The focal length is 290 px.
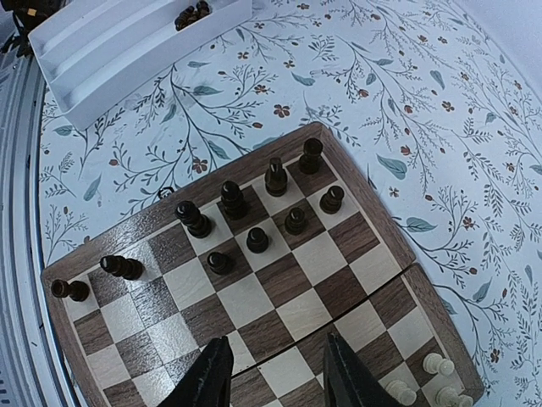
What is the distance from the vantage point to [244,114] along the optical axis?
273 millimetres

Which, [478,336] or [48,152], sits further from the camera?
[48,152]

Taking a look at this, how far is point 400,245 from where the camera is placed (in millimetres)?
206

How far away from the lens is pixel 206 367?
72 millimetres

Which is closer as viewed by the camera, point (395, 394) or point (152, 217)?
point (395, 394)

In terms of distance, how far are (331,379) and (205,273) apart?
13.4cm

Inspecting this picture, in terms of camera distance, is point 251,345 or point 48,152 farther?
point 48,152

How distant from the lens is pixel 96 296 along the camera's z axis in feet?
0.619

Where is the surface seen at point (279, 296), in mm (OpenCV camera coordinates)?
(5, 66, 193)

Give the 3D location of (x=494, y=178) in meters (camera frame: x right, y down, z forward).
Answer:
(0.248, -0.026, 0.257)

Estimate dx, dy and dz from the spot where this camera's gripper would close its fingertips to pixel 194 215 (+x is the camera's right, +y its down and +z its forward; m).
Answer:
(-0.049, -0.044, 0.078)

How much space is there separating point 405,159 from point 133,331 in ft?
0.920

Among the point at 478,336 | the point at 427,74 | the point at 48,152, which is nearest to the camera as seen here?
the point at 478,336

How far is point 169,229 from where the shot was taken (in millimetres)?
209

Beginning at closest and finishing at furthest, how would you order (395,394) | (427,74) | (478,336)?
(395,394), (478,336), (427,74)

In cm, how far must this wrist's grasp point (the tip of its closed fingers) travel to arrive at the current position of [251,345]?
10.1

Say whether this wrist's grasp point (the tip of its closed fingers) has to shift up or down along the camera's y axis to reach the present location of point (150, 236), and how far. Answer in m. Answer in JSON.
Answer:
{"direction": "up", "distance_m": 0.025}

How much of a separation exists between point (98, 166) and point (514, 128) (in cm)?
50.2

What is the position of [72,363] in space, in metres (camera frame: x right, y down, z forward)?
(-0.161, 0.130, 0.168)

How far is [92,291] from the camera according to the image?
0.190 m

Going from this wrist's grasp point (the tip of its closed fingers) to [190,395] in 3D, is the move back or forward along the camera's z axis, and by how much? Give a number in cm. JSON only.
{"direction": "back", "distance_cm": 3.4}

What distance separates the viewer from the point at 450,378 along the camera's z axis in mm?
169

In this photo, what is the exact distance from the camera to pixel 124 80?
0.861 feet

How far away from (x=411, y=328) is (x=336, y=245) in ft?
0.286

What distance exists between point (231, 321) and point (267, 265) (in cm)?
4.7

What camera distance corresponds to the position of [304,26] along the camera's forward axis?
12.73 inches

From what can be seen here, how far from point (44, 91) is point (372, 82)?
42.7 cm
